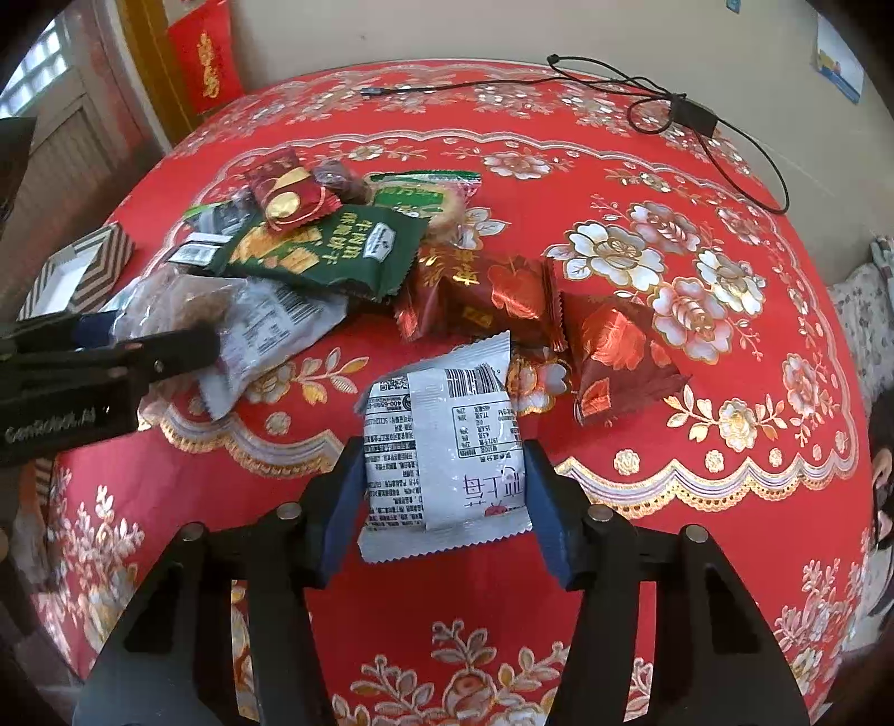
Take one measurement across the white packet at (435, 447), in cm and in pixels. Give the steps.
Actual span ≈ 5.1 cm
Endpoints: (365, 456), (519, 438)
Span in the image = √((519 − 365)² + (456 − 438)²) = 155 px
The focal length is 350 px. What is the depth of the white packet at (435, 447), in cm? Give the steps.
Distance from the camera = focal length × actual span ÷ span in the image = 350 × 5.1 ÷ 155 = 11.5 cm
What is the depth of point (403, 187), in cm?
16.7
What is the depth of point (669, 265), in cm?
16.8
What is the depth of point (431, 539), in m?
0.107
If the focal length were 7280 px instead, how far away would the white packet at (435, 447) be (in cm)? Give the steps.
Distance from the camera = focal length × actual span ÷ span in the image = 7280 × 5.1 ÷ 155 = 239.5 cm
